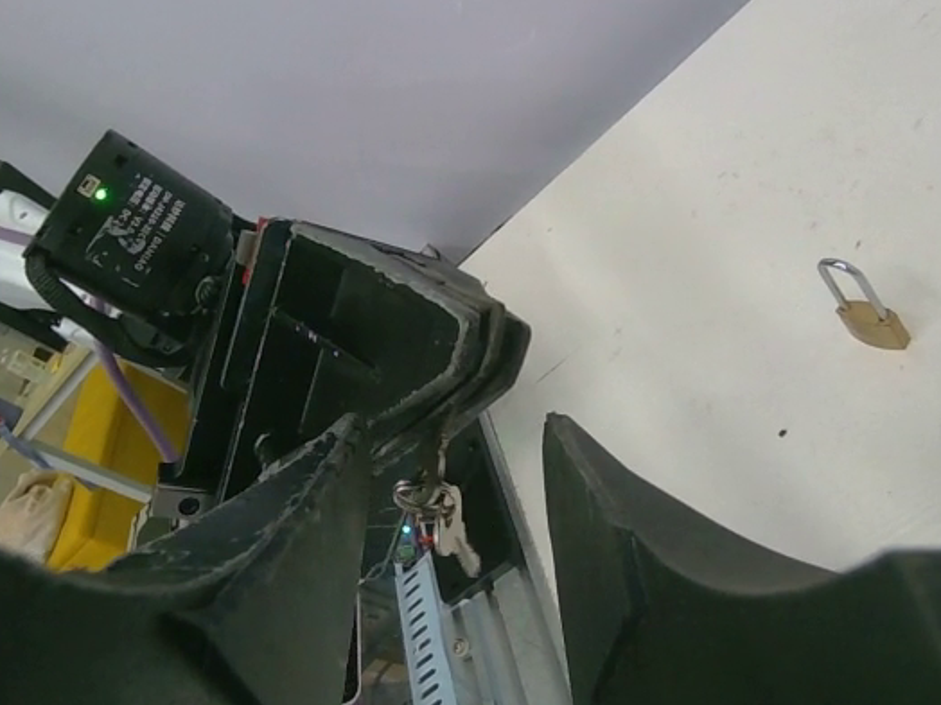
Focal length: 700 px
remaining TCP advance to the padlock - 6.2 inches
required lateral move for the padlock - right
